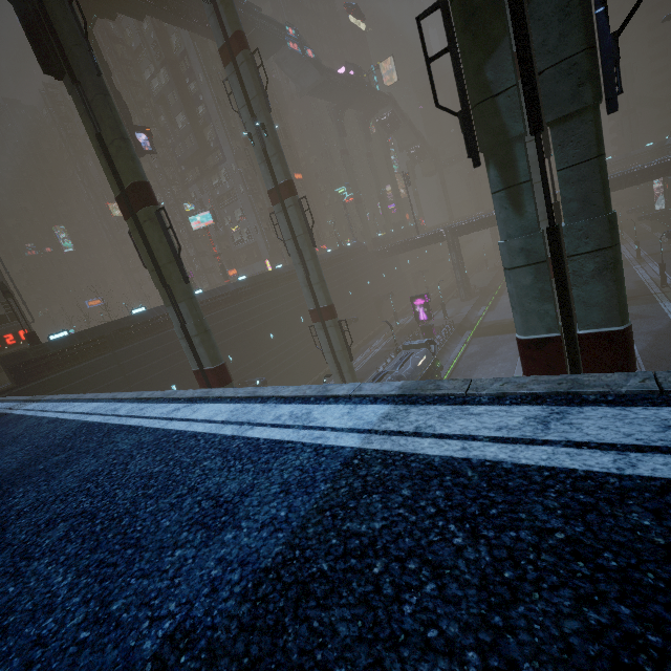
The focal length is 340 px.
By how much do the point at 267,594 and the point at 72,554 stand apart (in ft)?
6.24

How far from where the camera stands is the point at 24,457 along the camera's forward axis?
5.44 meters

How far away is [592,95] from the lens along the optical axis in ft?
20.2

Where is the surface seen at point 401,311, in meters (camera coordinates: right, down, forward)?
(11.99, -4.32, 61.41)

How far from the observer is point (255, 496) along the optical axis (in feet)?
8.30

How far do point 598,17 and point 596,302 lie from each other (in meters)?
5.21

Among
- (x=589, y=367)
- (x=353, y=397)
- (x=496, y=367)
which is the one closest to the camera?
(x=353, y=397)

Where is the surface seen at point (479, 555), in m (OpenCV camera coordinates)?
(0.67, 1.02, 1.56)

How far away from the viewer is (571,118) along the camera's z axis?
6.45m

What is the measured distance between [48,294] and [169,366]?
204ft

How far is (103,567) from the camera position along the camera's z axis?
2.31m

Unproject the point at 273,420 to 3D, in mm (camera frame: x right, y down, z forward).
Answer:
(-693, 949, 3727)

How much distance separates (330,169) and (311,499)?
245 feet

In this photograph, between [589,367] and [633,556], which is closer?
[633,556]

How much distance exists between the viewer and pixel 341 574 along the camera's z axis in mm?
1696

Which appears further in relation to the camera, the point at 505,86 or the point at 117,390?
the point at 117,390

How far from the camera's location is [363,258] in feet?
181

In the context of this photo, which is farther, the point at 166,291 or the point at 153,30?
the point at 153,30

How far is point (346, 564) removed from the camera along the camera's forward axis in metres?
1.74

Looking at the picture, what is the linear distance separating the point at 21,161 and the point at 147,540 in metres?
98.1

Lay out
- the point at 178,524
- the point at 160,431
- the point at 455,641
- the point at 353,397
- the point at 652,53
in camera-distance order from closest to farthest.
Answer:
the point at 455,641
the point at 178,524
the point at 353,397
the point at 160,431
the point at 652,53

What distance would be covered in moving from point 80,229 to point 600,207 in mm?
93274

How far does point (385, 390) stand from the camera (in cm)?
350
